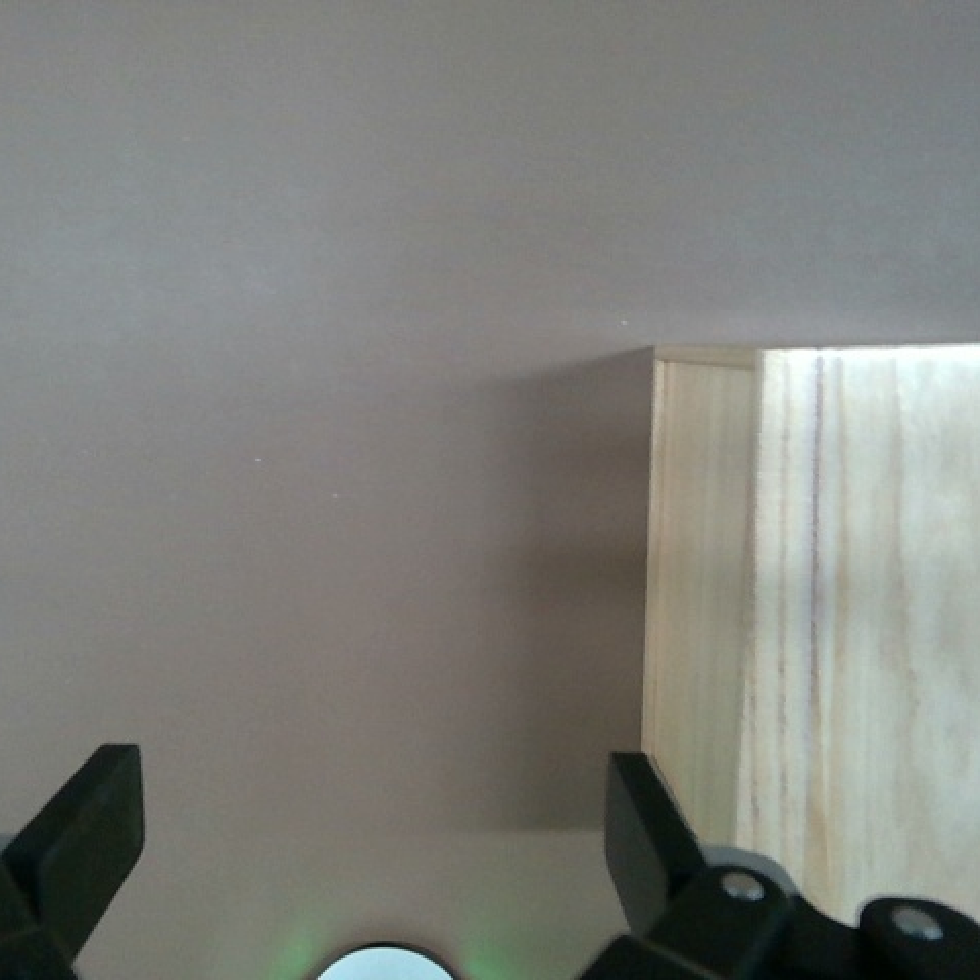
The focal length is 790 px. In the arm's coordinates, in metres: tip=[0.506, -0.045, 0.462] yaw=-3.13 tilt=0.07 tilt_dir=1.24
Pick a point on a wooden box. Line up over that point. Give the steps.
Wooden box: at (868, 611)
Going straight down, the gripper lands at: (425, 488)
Gap right in the picture ≈ 0.239 m
Gap up in the picture ≈ -0.040 m
Picture right, in the arm's axes = (cos(yaw), sin(yaw)) = (cos(-3.13), sin(-3.13)) = (-1.000, -0.012)
Picture up, in the arm's axes = (-sin(yaw), cos(yaw)) = (0.012, -1.000)
Move = gap right * picture right + gap up * picture up = 0.239 * (-1.000, -0.012) + (-0.040) * (0.012, -1.000) = (-0.239, 0.037) m
Goal = tip + move = (0.506, -0.045) + (-0.239, 0.037) = (0.267, -0.008) m
Distance to move = sqrt((-0.239)^2 + 0.037^2) = 0.242 m
Already lined up (within 0.02 m)? 0.242 >= 0.02, so no
